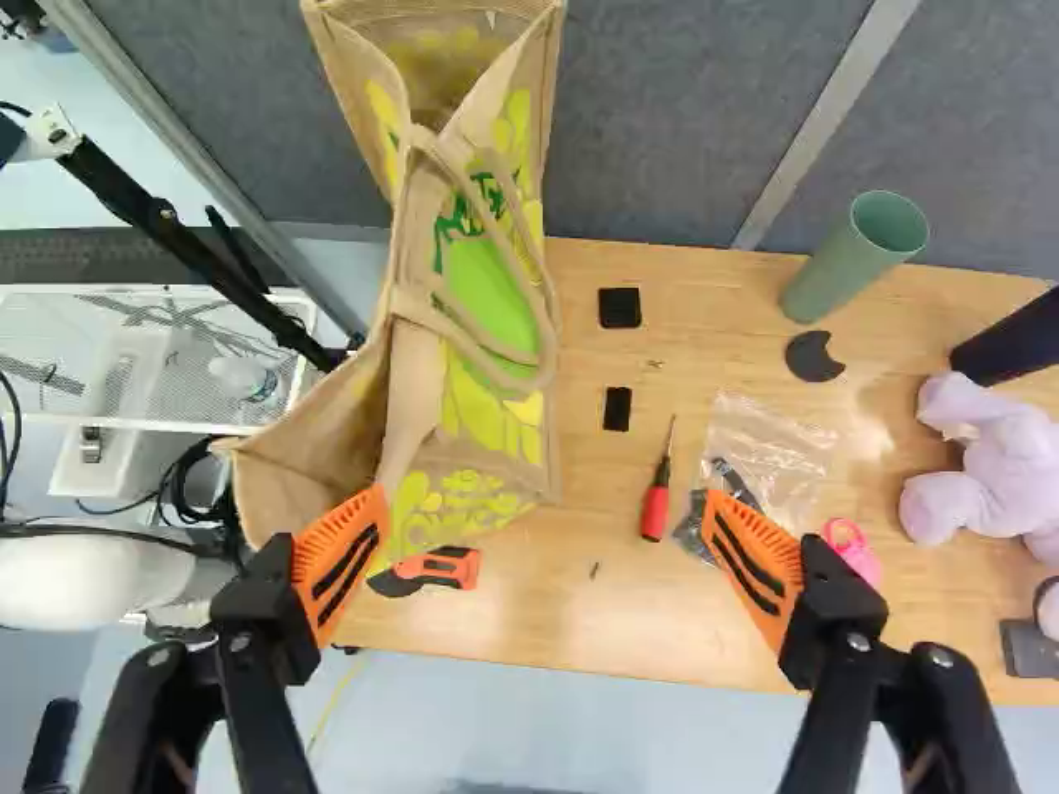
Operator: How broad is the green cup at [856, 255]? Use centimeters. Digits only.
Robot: 7.6
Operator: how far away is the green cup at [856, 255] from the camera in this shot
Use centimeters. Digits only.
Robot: 44.1
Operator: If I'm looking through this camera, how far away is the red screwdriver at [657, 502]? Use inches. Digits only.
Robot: 18.9
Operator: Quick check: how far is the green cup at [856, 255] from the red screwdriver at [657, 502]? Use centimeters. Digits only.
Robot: 35.9
